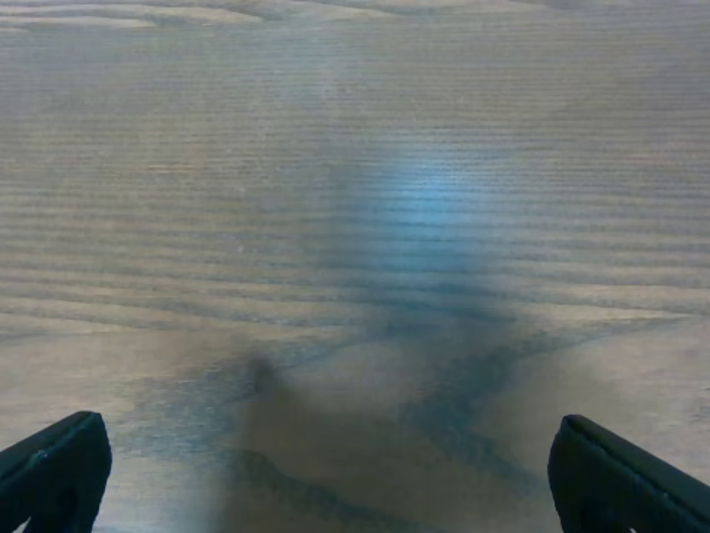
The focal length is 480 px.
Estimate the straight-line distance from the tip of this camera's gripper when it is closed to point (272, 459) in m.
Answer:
0.08

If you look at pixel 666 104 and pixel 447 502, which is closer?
pixel 447 502

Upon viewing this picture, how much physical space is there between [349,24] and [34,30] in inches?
7.05

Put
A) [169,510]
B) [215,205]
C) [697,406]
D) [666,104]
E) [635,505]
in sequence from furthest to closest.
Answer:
[666,104] → [215,205] → [697,406] → [169,510] → [635,505]

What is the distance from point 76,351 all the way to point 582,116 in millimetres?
248

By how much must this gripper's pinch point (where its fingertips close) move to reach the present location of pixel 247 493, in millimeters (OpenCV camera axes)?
(-29, 43, 65)

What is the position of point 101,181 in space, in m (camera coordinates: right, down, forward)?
(-0.118, -0.040, 0.215)

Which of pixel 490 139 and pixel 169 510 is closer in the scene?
pixel 169 510

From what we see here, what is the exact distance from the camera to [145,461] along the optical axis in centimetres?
16.3

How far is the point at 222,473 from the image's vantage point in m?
0.16

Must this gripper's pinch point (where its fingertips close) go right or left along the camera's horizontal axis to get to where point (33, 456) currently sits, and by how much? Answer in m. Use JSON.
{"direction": "left", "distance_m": 0.043}

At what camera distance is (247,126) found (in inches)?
9.08

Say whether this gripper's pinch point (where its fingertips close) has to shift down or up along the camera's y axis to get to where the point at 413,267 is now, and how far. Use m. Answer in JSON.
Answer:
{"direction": "up", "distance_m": 0.034}

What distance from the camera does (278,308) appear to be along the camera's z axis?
0.19 m

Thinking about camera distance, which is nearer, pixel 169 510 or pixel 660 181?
pixel 169 510

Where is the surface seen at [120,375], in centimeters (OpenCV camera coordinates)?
(-8.9, 4.1, 17.6)

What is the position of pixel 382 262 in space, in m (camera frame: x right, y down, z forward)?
(0.011, -0.002, 0.199)

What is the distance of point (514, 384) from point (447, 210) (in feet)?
0.25

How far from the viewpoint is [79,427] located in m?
0.08

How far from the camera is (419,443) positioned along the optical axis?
16.9 centimetres

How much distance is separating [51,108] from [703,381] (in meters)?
0.31

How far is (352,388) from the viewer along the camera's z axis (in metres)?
0.18

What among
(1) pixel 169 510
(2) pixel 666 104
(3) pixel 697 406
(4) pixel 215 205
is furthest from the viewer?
(2) pixel 666 104

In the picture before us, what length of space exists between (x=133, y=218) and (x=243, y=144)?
2.40 inches

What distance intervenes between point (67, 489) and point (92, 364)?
11.1 centimetres

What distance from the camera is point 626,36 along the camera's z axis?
0.26 meters

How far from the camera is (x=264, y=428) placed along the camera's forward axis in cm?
16.9
